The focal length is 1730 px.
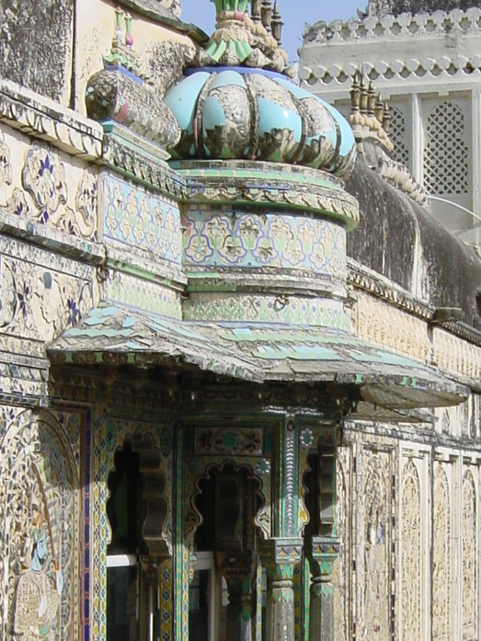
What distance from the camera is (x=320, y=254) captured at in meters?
6.73

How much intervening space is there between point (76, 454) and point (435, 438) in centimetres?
538

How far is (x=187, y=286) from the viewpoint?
21.5ft

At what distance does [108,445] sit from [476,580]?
682cm

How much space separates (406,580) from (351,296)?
10.1 ft

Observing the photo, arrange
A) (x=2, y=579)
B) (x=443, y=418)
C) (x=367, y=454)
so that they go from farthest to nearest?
1. (x=443, y=418)
2. (x=367, y=454)
3. (x=2, y=579)

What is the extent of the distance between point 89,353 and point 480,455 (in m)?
7.22

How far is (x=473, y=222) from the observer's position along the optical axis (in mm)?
13710

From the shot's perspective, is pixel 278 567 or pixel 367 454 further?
pixel 367 454

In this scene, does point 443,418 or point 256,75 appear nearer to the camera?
point 256,75

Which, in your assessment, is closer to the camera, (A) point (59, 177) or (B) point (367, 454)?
(A) point (59, 177)

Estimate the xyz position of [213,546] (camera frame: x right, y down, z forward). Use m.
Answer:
(-0.10, 0.87, 6.65)

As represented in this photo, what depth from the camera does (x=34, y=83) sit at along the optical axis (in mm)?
5564

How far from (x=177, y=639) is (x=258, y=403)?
0.92m

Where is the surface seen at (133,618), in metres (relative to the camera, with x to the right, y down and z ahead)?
(-0.38, 1.07, 6.20)

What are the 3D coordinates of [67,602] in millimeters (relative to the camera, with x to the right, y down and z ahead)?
(-540, 882, 5401)

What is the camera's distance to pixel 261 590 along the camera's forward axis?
261 inches

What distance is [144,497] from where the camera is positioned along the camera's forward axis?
619 cm

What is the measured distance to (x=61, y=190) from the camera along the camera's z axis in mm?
5508

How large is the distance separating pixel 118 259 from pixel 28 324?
0.72m

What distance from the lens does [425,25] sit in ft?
49.1

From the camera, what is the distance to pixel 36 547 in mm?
5198

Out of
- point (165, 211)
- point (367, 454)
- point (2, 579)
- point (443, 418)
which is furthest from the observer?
point (443, 418)
